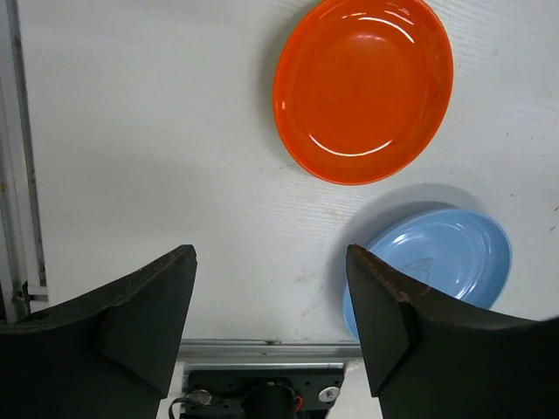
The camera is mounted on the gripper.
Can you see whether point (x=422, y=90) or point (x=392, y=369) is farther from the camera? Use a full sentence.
Seen from the camera, of point (x=422, y=90) and point (x=392, y=369) the further one is point (x=422, y=90).
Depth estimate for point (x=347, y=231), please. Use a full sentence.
The distance from the camera to point (x=347, y=231) is 350 mm.
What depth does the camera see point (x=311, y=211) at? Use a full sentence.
The photo places point (x=311, y=211) at a depth of 332 mm.
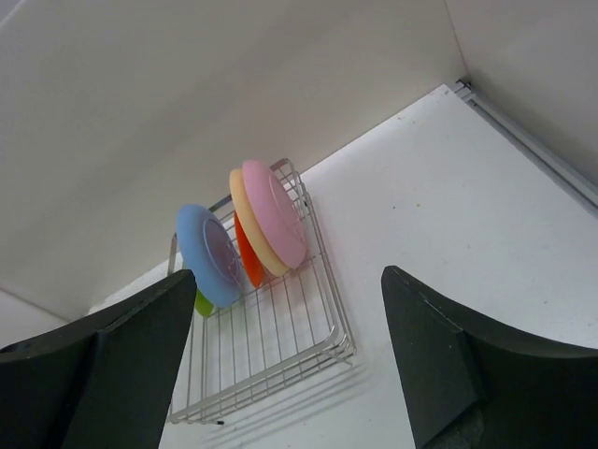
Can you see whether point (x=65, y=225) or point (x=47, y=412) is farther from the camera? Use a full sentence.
Seen from the camera, of point (x=65, y=225) and point (x=47, y=412) the further one is point (x=65, y=225).
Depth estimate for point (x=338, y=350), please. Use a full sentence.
The distance from the camera to point (x=338, y=350) is 531 mm.
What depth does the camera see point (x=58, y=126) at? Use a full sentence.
The photo places point (x=58, y=126) at a depth of 718 mm.
